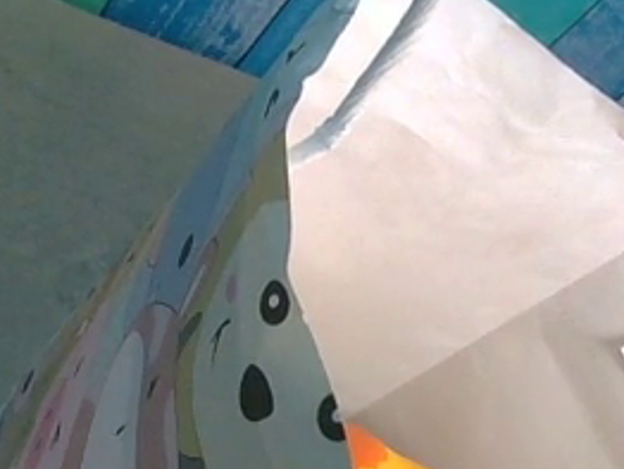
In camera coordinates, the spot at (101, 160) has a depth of 48.4 cm.
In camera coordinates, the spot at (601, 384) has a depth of 25.1 cm.
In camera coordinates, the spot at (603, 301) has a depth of 25.1 cm.
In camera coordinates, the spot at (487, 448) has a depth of 27.4 cm.
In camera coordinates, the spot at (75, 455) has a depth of 17.6 cm.
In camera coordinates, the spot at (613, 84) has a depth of 70.7 cm.
